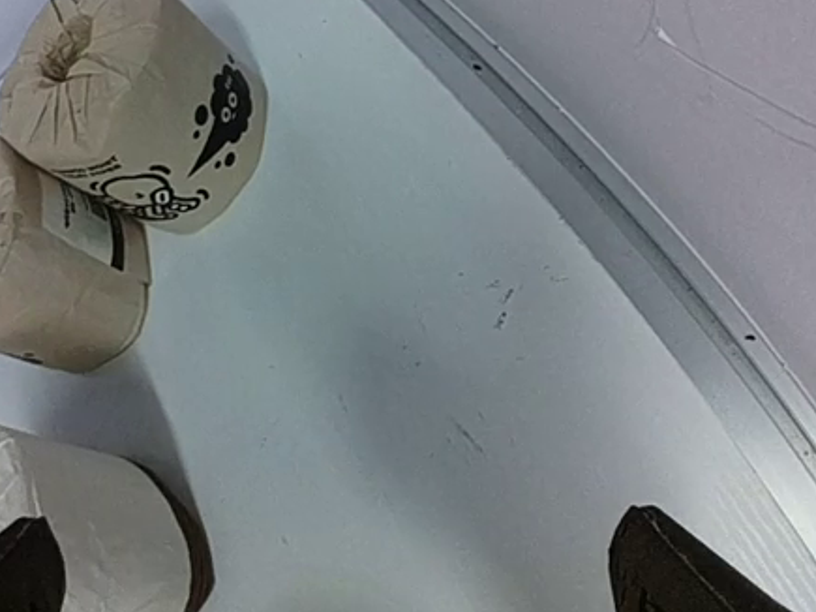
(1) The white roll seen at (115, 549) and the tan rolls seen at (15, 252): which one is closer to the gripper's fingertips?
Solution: The white roll.
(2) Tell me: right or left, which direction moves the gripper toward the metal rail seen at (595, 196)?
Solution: Right.
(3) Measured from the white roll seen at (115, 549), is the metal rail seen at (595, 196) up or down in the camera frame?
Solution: Up.
